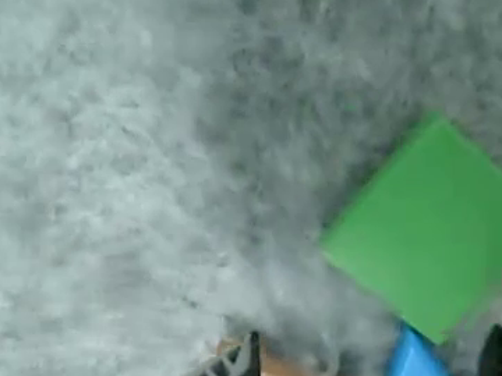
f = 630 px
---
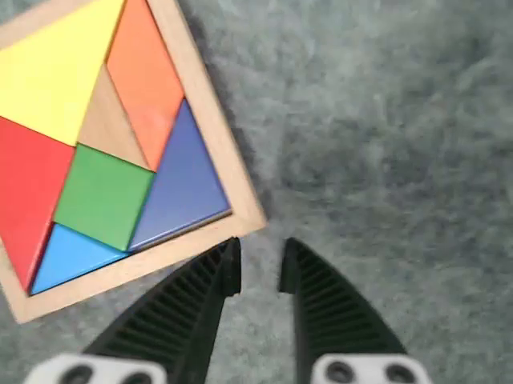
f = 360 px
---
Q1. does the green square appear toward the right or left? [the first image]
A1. right

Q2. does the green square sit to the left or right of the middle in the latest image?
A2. left

